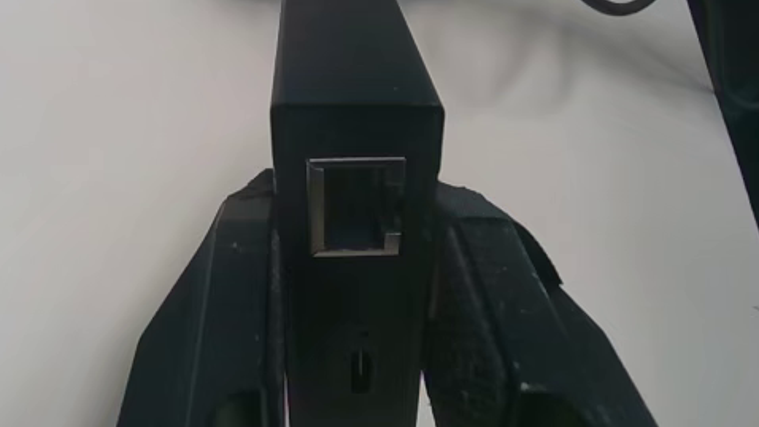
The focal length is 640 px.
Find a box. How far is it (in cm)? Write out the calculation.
Pixel: (350, 142)
Edge pixels: (275, 214), (432, 214)
Span in pixels = 432 - 275 = 157 px
Real span ≈ 1.8 cm
Distance = focal length · real span / span in pixels = 640 · 1.8 / 157 = 7.3 cm
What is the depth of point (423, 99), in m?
0.073
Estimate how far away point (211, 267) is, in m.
0.072
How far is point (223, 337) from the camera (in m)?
0.063
